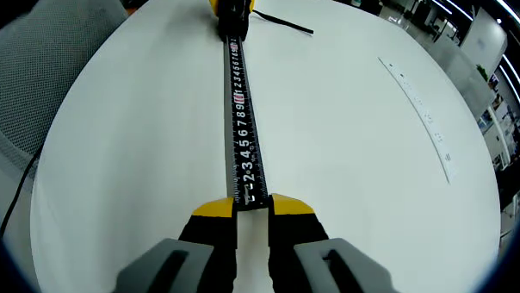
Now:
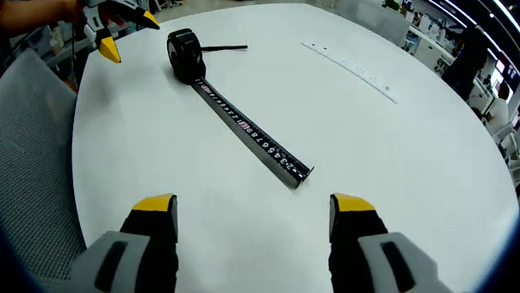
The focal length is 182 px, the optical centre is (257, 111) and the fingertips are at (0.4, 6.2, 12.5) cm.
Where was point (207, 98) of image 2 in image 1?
[227, 56]
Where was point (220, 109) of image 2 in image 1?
[228, 71]
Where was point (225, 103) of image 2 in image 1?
[241, 68]
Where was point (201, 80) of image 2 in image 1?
[236, 39]
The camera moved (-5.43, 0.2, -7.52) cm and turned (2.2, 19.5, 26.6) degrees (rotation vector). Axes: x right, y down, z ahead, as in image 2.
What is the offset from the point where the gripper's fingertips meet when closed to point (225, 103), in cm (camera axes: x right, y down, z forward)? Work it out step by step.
Match in image 1: (241, 68)
Lens distortion: small
With the camera's turn undone = (241, 68) rotated by (-2.2, -19.5, -26.6) degrees = (158, 99)
Parallax in x = 158 − 225 = -67 px
Pixels from centre = 158 − 257 = -99 px
Depth = (focal length × move right − pixels from centre × move ahead) / parallax = (182 × (-5.43) − (-99) × (-7.52)) / (-67) = (-988.26 − 744.48) / (-67) = -1732.74 / (-67) = 25.9 cm
Right of the camera = (x − centre x) × depth / focal length = (225 − 257) × 25.9 / 182 = -4.6 cm
Down from the camera = (y − centre y) × depth / focal length = (103 − 111) × 25.9 / 182 = -1.1 cm
Offset = (right, down, depth) − fingertips = (-4.6, -1.1, 25.9) − (0.4, 6.2, 12.5) = (-5.0, -7.3, 13.4) cm
Between the fingers? no
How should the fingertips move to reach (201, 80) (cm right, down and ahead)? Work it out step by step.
Match in image 1: (236, 39)
Lens distortion: small
With the camera's turn undone = (236, 39) rotated by (-2.2, -19.5, -26.6) degrees = (137, 72)
Parallax in x = 137 − 201 = -64 px
Pixels from centre = 137 − 257 = -120 px
Depth = (focal length × move right − pixels from centre × move ahead) / parallax = (182 × (-5.43) − (-120) × (-7.52)) / (-64) = (-988.26 − 902.4) / (-64) = -1890.66 / (-64) = 29.5 cm
Right of the camera ≈ -9.6 cm
Down from the camera ≈ -5.3 cm
Offset = (right, down, depth) − fingertips = (-9.6, -5.3, 29.5) − (0.4, 6.2, 12.5) = (-10.0, -11.5, 17.0) cm
Between the fingers? no
